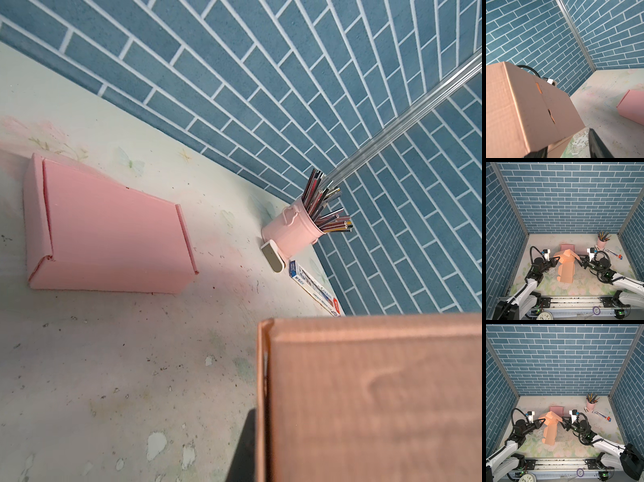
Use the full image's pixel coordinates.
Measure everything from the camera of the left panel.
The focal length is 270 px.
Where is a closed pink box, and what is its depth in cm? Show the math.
Position in the image: (109, 246)
Opposite edges: (109, 291), (113, 179)
Size in pixels = sqrt((113 - 109)^2 + (291 - 179)^2) = 112 px
Physical size ≈ 11.3 cm
Depth = focal length * physical size / size in pixels = 270 * 11.3 / 112 = 27.2 cm
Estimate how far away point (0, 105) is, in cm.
28.9
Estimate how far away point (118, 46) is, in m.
0.407
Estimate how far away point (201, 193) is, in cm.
50.5
